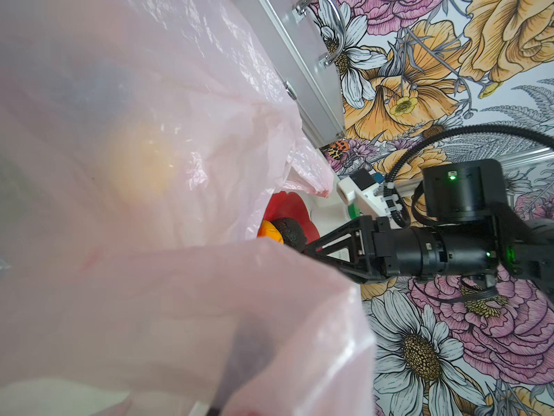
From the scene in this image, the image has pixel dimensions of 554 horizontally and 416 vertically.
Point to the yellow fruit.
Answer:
[145,162]

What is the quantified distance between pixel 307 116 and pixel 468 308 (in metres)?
0.728

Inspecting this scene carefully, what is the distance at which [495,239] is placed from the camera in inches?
11.15

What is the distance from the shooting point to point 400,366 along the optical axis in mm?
740

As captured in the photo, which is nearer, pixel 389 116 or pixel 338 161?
pixel 389 116

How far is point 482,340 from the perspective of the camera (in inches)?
26.79

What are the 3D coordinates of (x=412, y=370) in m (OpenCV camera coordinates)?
(0.383, 0.436, 0.722)

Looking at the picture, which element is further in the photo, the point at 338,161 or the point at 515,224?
the point at 338,161

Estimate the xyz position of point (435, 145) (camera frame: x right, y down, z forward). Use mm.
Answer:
(496, -188, 788)

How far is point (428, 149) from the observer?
0.803m

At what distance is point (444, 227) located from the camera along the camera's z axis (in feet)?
0.962

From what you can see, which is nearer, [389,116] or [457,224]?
[457,224]

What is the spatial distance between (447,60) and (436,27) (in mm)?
87

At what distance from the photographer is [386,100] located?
2.187ft

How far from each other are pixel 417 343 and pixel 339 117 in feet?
2.286

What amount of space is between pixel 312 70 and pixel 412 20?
0.361m

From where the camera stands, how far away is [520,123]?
71.4cm

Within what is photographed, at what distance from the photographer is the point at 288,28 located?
0.277m
